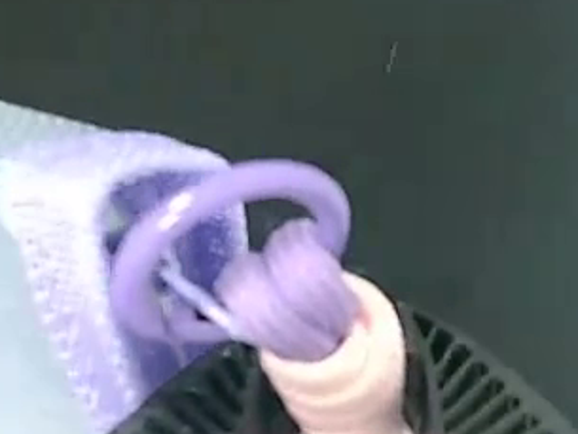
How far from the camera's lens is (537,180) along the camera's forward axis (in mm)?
323

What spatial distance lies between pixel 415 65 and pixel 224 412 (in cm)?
22.4

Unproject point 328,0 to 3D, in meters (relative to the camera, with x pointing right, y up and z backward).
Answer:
(0.014, 0.076, -0.303)

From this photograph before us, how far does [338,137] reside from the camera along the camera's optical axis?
0.30 meters

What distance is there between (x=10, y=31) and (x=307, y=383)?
20.3 cm

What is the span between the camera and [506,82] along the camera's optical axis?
32.0 centimetres

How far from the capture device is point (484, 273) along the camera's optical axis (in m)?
0.32

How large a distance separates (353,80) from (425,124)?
1.24 inches

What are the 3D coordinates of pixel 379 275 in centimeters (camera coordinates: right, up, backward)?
(3.3, -2.1, -30.7)

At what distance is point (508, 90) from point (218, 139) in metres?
0.11

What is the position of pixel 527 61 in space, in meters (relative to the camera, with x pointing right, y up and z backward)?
(0.092, 0.060, -0.322)

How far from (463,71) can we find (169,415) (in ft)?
0.77

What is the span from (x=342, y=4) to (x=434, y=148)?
0.202ft

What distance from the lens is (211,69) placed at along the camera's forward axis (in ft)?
0.96

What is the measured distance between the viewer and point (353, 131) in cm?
30.5

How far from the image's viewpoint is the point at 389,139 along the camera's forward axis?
308 millimetres

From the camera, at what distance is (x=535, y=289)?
1.058ft

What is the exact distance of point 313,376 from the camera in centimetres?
11.1
